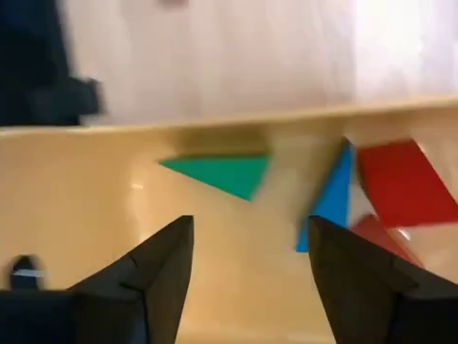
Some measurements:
### Which way along the left-right axis of the frame is the hand from the red block at (408, 195)?
A. left
B. right
A

### Hey, can you tell me whether the gripper is to the left of the blue block at (330, 208)?
A. No
B. Yes
B

### Compared to the blue block at (330, 208), is the green block at (233, 173) more to the left or to the right in this photo?
A. left
B. right
A

